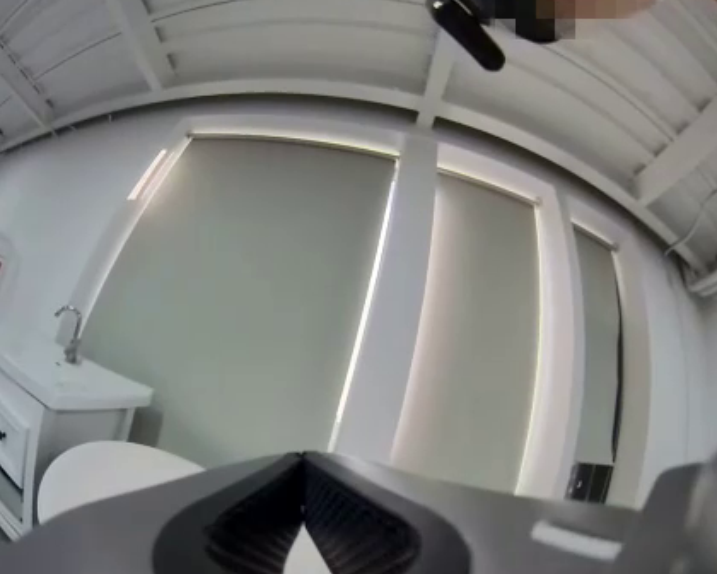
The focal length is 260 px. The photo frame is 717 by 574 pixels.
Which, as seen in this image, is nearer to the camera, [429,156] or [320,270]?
[320,270]

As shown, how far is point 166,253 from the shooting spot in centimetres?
120.8

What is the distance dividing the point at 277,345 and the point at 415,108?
1583 mm

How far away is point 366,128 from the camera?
1524mm

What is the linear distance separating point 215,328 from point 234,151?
4.093 ft

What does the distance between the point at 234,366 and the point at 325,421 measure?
48.0 cm

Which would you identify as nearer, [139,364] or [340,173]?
[139,364]

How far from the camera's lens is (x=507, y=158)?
1.567 m

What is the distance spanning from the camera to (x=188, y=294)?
3.714 ft

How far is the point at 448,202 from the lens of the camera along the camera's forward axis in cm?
156.5

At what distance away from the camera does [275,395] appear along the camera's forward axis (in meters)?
1.009

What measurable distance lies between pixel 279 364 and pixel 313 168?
46.90 inches

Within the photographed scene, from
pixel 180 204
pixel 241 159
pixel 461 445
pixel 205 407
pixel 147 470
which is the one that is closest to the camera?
pixel 147 470

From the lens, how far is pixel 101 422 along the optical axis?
1.790 ft

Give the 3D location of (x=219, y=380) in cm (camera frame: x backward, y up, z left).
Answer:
(-99.4, -41.3, 62.2)

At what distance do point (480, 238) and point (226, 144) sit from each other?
1.765 metres

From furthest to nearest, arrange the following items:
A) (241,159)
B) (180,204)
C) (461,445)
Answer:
(241,159) → (180,204) → (461,445)

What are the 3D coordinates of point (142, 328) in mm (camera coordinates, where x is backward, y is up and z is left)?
(-1025, -183, 1103)

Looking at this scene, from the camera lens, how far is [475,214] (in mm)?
1563

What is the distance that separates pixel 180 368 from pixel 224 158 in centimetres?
138.4

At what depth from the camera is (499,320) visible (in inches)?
51.75

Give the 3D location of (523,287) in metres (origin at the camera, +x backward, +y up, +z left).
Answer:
(-1.417, 0.019, -0.949)

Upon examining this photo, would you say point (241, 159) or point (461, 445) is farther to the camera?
point (241, 159)
